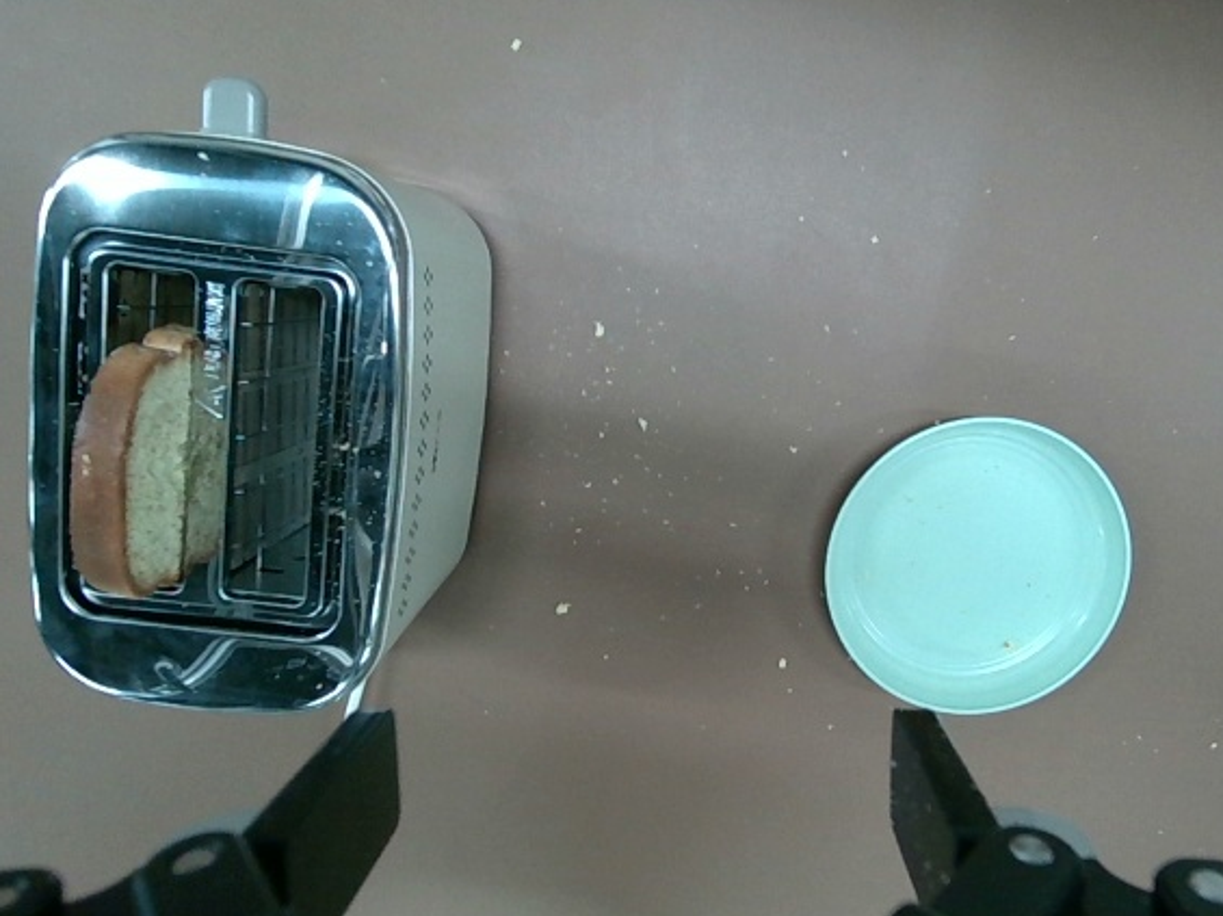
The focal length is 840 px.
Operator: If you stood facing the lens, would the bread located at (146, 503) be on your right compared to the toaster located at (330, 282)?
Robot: yes
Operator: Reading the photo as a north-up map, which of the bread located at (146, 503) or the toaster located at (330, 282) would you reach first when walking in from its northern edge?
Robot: the toaster
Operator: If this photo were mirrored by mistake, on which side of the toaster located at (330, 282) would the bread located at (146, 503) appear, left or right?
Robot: right
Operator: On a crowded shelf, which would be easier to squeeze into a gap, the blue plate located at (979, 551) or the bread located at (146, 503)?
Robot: the bread
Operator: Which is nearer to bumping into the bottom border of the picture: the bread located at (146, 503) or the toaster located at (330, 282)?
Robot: the bread
